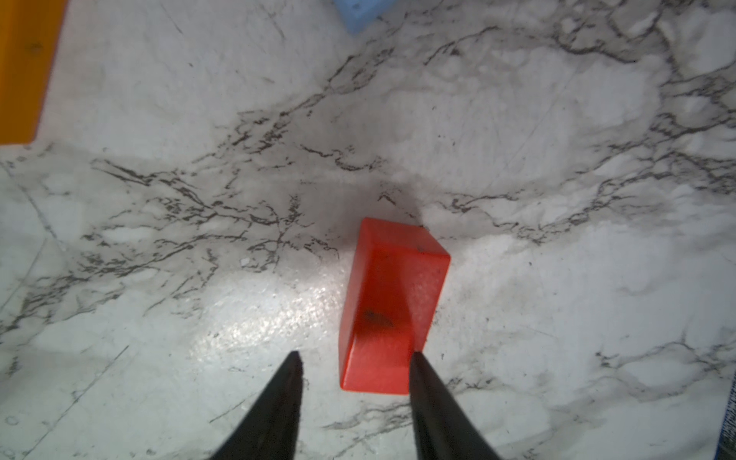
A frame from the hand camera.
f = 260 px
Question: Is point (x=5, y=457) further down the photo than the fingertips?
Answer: Yes.

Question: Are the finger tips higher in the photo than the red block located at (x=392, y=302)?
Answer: No.

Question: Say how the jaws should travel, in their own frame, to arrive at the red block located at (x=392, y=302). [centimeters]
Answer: 1.4 centimeters to the right, 2.2 centimeters up and 0.8 centimeters forward, relative to the hand.

